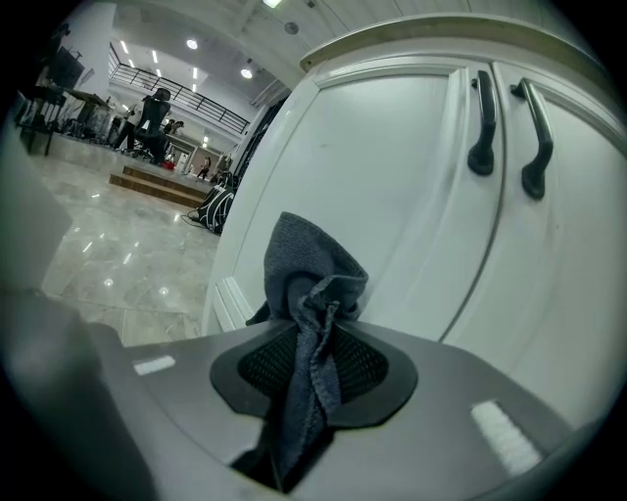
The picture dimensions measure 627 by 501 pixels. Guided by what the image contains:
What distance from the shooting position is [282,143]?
0.187 meters

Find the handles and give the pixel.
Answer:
[483, 122]

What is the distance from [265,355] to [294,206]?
0.422ft

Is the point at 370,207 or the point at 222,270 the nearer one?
the point at 370,207

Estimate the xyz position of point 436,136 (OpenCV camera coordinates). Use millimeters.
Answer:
(85, -80, 73)

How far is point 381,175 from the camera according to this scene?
0.097 metres

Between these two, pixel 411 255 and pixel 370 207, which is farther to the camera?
pixel 370 207

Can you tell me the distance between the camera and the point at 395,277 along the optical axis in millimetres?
82

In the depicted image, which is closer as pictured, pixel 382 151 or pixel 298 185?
pixel 382 151

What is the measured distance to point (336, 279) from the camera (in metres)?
0.098

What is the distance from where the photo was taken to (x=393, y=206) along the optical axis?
0.089 meters

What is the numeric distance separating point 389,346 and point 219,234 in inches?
50.75

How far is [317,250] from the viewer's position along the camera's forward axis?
4.05 inches

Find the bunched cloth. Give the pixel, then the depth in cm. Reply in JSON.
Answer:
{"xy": [312, 279], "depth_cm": 10.0}

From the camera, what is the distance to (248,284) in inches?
7.08

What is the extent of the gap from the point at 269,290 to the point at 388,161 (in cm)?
13.1

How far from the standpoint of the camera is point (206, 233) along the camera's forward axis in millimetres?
942

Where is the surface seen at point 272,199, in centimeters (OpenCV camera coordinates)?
(-5.6, -6.0, 17.5)

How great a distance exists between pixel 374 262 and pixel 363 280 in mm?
15
